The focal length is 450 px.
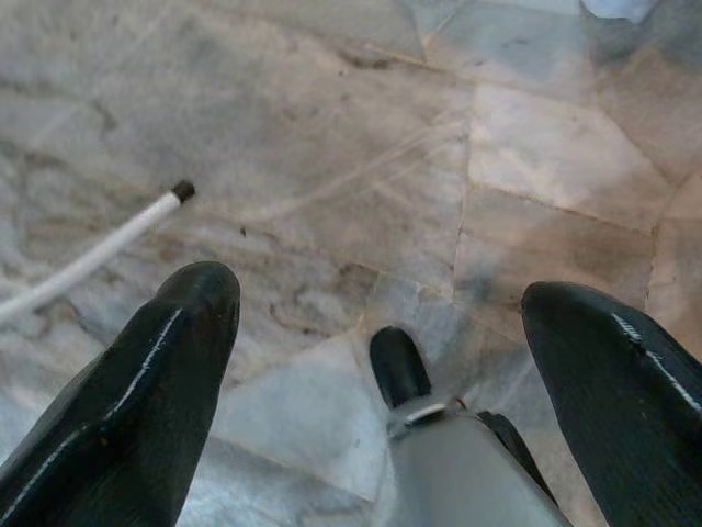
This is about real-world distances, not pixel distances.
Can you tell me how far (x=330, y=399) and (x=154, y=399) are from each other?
2.005 feet

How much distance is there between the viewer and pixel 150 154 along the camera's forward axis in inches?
27.61

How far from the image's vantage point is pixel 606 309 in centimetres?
7.6

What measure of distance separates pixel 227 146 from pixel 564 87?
0.52 meters

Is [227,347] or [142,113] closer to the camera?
[227,347]

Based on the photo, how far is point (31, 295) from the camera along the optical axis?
688 mm

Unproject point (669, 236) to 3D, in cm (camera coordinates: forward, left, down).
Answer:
(63.3, -45.3, -3.6)

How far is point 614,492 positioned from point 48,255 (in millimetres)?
823

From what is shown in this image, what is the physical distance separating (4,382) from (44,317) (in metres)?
0.12

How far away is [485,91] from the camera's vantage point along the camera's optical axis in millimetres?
669

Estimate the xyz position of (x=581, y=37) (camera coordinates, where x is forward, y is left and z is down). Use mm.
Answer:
(664, -342, -337)

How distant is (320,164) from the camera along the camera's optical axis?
2.227 ft

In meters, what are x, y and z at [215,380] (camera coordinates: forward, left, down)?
(0.086, 0.027, 0.023)

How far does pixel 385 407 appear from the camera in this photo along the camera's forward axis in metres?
0.64

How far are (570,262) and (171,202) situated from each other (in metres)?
0.59

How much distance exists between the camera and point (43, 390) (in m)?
0.68

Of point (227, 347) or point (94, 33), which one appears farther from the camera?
point (94, 33)

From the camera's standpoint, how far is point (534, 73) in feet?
2.18

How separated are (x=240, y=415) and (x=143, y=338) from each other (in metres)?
0.64

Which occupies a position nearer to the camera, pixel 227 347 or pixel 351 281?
pixel 227 347

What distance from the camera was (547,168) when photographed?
65.4 centimetres
